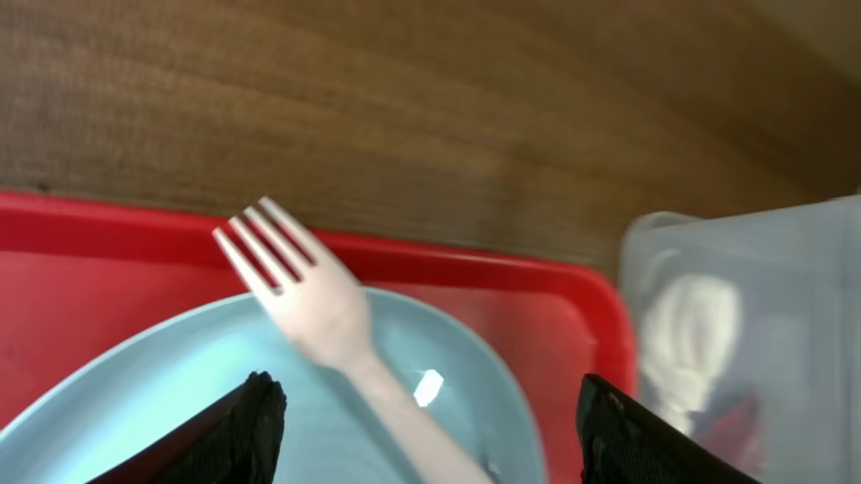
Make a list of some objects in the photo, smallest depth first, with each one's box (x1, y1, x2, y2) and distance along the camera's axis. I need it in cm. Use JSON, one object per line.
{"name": "red tray", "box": [0, 192, 635, 483], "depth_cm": 11.6}
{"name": "light blue plate", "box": [0, 289, 546, 484], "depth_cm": 11.9}
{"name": "white plastic fork", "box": [213, 198, 492, 484], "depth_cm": 12.5}
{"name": "clear plastic container", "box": [620, 196, 861, 484], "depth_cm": 16.9}

